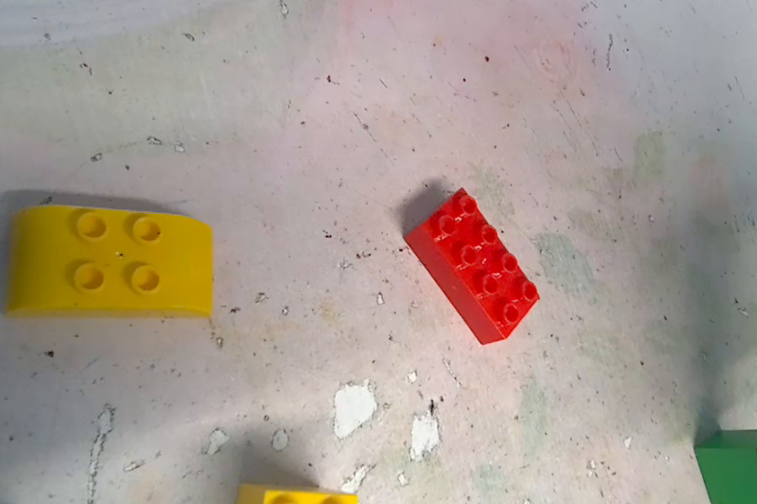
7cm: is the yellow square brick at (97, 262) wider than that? no
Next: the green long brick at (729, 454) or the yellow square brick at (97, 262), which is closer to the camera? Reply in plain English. The yellow square brick is the nearer one.
